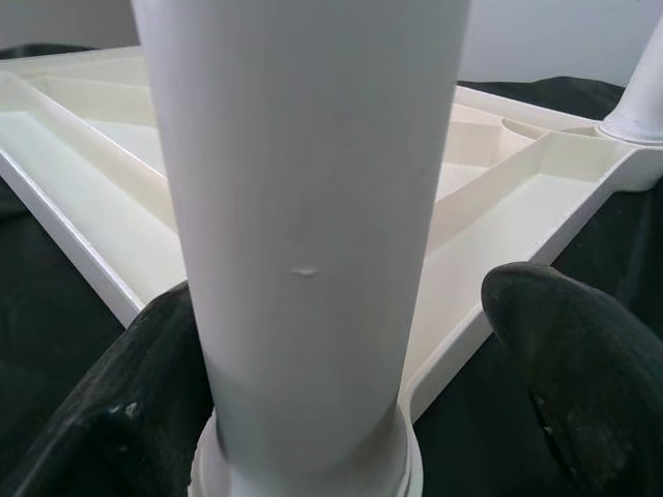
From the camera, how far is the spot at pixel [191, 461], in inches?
2.6
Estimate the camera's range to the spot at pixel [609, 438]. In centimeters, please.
6.0
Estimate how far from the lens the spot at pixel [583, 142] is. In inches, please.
10.5
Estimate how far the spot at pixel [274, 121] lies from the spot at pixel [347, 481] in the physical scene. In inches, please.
2.4
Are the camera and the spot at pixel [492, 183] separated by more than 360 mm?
nope
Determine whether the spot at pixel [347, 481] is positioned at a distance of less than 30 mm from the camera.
nope
